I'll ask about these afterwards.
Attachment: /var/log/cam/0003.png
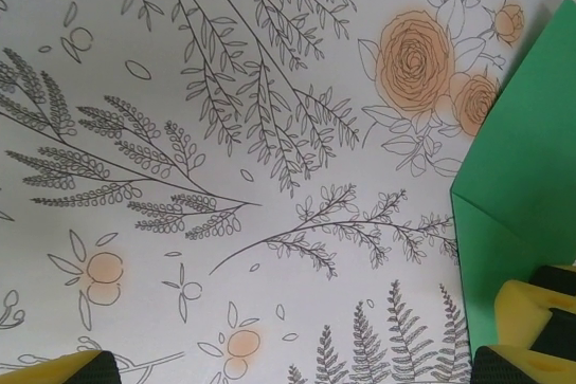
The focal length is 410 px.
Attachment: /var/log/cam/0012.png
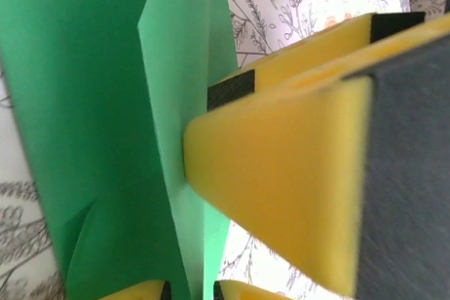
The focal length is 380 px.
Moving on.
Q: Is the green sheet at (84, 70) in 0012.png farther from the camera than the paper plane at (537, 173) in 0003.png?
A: No.
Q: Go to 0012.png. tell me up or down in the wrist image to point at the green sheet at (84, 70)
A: Up.
